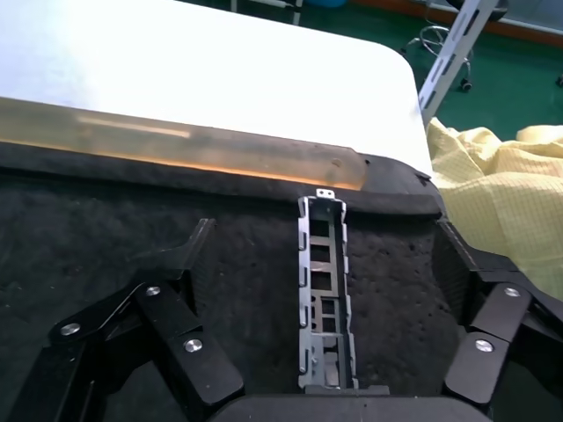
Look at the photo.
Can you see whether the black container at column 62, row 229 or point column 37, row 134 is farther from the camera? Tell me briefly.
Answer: I think point column 37, row 134.
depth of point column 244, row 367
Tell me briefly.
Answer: It's 22.5cm away.
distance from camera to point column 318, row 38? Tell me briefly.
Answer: It's roughly 46.9cm from the lens.
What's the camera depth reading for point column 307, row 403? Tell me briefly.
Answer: I'd estimate 6.7cm.
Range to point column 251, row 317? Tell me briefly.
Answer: Point column 251, row 317 sits about 24.1cm away.
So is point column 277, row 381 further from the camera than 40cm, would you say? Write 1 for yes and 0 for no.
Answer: 0
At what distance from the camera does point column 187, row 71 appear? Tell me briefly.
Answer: About 38.5cm from the camera.
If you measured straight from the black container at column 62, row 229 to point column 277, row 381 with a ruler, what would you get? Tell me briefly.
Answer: Approximately 16.7cm.
